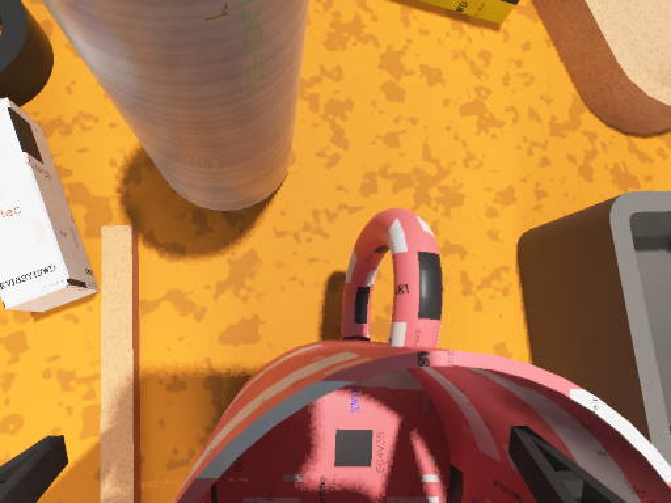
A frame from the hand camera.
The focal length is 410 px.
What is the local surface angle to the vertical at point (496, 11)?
0 degrees
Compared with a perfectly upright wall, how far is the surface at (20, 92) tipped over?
0 degrees
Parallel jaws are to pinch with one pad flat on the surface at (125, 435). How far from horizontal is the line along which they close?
90 degrees
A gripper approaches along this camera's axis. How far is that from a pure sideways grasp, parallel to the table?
76 degrees
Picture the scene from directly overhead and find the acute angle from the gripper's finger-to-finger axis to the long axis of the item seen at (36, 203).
68 degrees
